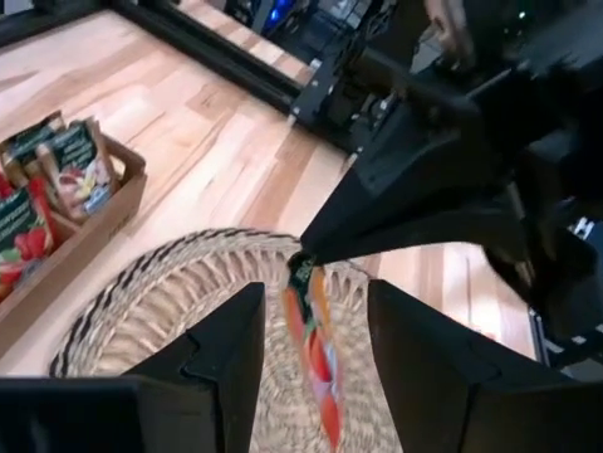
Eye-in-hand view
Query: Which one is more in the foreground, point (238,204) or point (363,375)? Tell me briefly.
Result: From the camera's viewpoint, the closer of point (238,204) and point (363,375) is point (363,375).
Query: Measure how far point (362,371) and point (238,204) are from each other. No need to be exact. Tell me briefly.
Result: Point (362,371) and point (238,204) are 8 in apart.
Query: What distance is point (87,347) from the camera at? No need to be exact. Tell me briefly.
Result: The z-distance from the camera to point (87,347) is 11 in.
